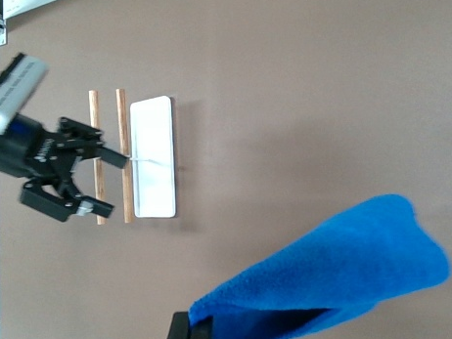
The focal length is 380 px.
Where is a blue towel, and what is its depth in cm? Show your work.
Pixel: (370, 255)
Edge pixels: (298, 240), (332, 325)
Span in pixels = √((332 − 298)² + (325 − 240)²) = 92 px
Real span ≈ 4.5 cm
Distance = focal length × real span ÷ span in pixels = 380 × 4.5 ÷ 92 = 18.6 cm
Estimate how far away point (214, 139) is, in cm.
71.1
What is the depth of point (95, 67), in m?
0.897
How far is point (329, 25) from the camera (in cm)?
58.5
